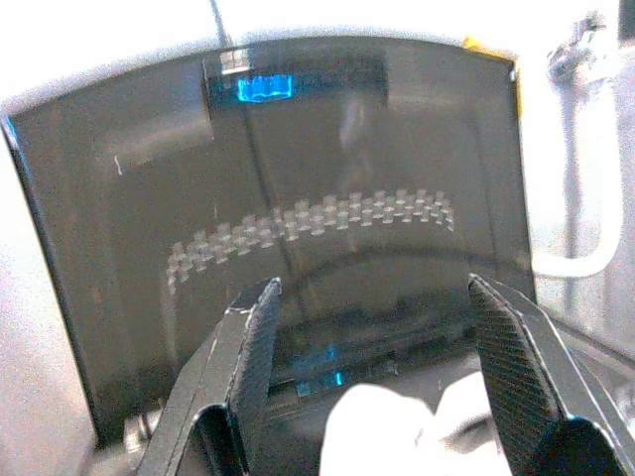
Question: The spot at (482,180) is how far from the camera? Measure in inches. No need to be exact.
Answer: 16 in.

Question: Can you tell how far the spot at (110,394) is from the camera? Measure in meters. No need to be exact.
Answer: 0.33 m.

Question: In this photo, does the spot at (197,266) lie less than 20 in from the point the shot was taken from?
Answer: Yes.

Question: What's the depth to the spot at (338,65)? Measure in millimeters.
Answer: 331 mm.

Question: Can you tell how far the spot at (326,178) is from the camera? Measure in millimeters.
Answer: 355 mm.

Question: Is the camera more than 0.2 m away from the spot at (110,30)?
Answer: Yes.

